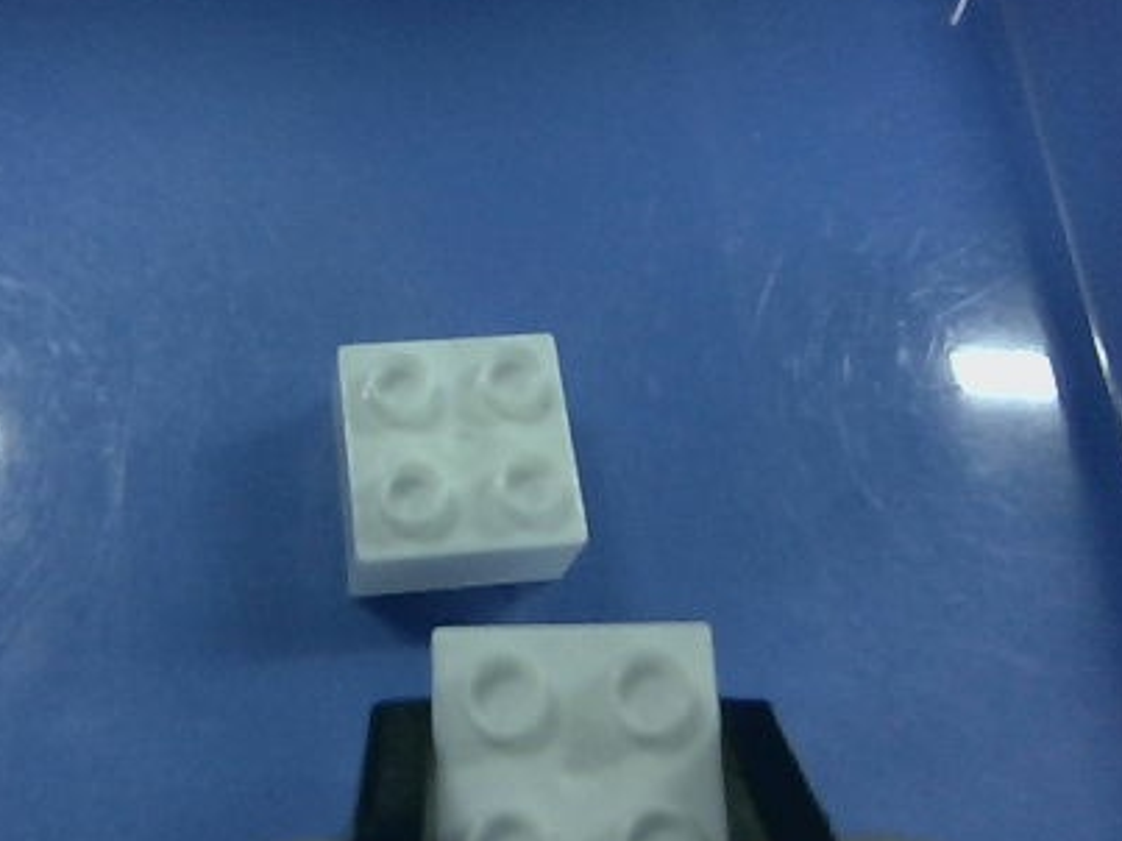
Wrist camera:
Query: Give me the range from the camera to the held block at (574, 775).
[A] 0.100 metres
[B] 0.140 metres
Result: B
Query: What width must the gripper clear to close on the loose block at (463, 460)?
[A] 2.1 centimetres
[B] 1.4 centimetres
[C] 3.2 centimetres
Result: C
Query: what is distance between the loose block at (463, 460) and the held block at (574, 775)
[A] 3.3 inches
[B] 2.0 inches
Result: B
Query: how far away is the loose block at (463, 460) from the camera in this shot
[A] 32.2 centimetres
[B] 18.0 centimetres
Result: B
